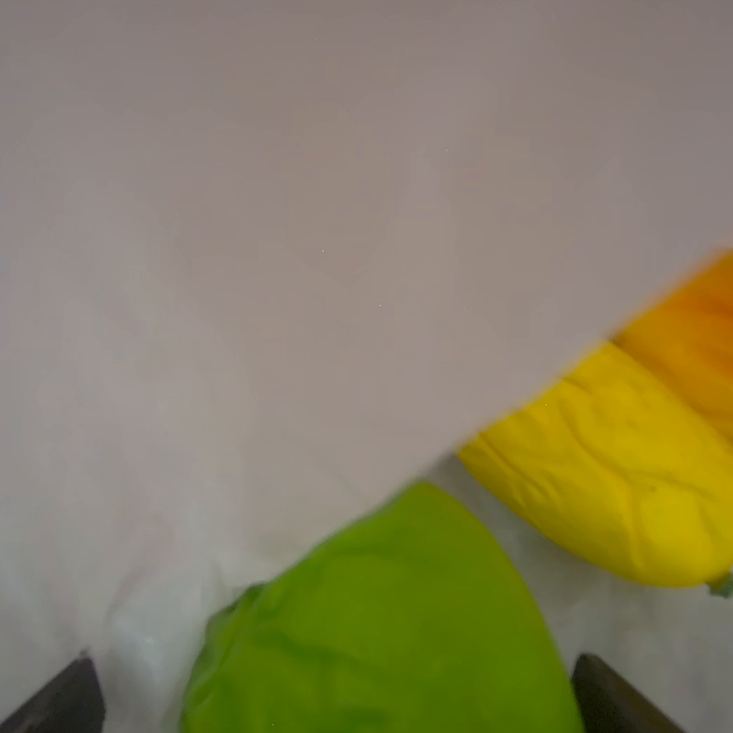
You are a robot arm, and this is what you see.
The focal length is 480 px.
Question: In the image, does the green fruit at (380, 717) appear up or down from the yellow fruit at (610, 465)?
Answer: Down

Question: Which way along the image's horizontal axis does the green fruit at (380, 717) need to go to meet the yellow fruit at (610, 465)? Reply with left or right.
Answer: Right

